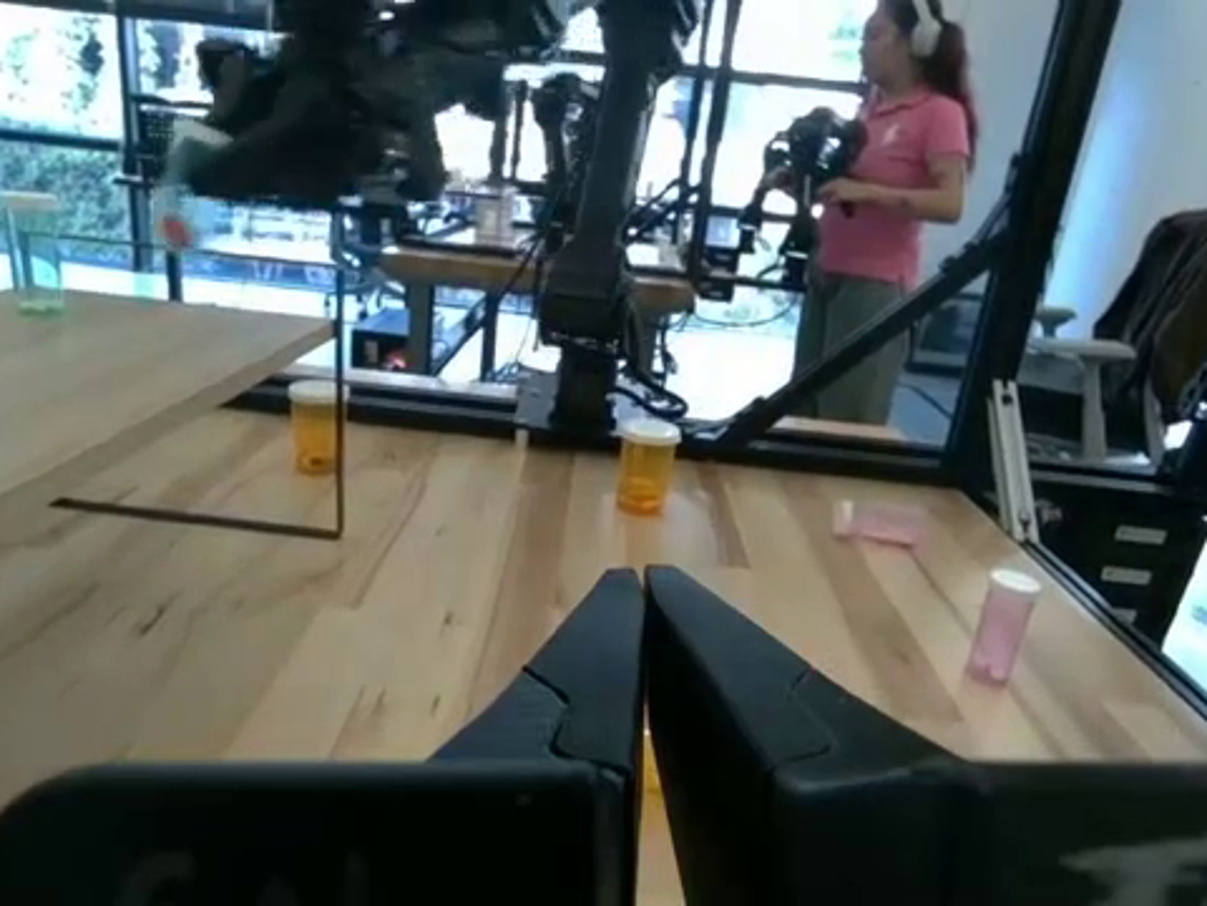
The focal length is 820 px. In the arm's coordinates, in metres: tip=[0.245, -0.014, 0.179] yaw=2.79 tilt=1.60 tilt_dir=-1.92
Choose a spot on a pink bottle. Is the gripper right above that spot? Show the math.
Pink bottle: pixel (1012, 595)
Spot straight below the gripper: below the picture
Gap right in the picture: about 0.249 m
Gap up in the picture: about 0.300 m
Picture right, in the arm's axes = (cos(yaw), sin(yaw)) = (cos(2.79), sin(2.79)) = (-0.939, 0.344)
Picture up, in the arm's axes = (-sin(yaw), cos(yaw)) = (-0.344, -0.939)
Move = gap right * picture right + gap up * picture up = 0.249 * (-0.939, 0.344) + 0.300 * (-0.344, -0.939) = (-0.337, -0.196) m
New position = tip + move = (0.245, -0.014) + (-0.337, -0.196) = (-0.092, -0.210) m
Distance to move = sqrt((-0.337)^2 + (-0.196)^2) = 0.390 m
Lined up (within 0.02 m)? 0.390 >= 0.02, so no
